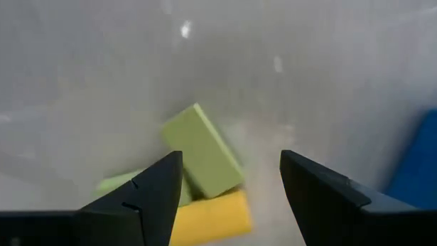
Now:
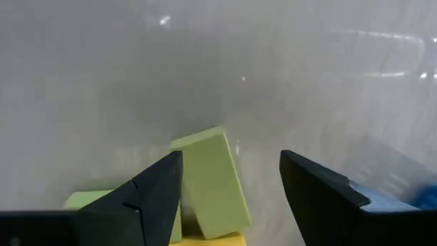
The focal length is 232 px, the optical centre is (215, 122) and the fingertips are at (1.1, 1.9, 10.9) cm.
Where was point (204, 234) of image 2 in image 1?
[207, 195]
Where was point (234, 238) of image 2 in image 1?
[232, 194]
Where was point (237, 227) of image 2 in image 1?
[233, 184]
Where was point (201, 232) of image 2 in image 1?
[204, 196]
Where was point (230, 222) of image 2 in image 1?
[226, 180]
